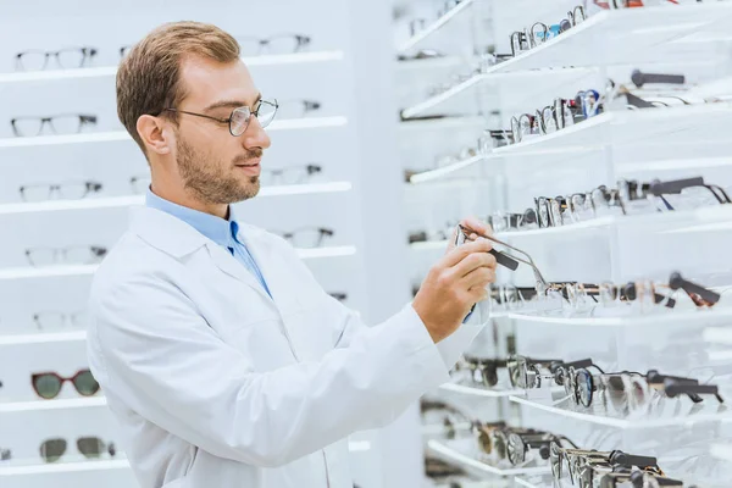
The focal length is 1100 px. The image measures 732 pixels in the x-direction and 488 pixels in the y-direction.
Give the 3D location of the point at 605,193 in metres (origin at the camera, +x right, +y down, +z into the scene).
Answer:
(0.67, -0.14, 3.09)

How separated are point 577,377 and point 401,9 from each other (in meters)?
2.95

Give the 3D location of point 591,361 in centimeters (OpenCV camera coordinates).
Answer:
(71, 37, 349)

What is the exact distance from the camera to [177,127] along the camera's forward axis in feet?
8.35

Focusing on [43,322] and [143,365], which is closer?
[143,365]

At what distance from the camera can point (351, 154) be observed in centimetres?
649

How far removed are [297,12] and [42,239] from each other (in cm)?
201

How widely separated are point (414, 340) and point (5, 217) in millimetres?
4906

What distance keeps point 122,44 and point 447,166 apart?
242 cm

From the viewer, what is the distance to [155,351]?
87.0 inches

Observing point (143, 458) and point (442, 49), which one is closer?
point (143, 458)

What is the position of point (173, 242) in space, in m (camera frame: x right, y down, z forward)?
(-0.43, 0.00, 2.48)

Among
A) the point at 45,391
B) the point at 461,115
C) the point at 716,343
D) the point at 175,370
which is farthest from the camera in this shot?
the point at 45,391

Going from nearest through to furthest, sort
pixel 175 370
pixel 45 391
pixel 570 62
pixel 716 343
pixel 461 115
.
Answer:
1. pixel 175 370
2. pixel 716 343
3. pixel 570 62
4. pixel 461 115
5. pixel 45 391

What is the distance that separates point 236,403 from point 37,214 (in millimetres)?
4692

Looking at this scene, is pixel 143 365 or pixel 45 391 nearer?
pixel 143 365

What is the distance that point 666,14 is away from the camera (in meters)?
2.93

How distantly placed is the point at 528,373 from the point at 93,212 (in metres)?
3.37

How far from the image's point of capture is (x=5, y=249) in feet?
21.1

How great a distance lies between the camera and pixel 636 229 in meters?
3.12

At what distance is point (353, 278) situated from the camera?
6363 mm

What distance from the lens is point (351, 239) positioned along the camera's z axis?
253 inches

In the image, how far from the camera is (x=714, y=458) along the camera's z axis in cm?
299
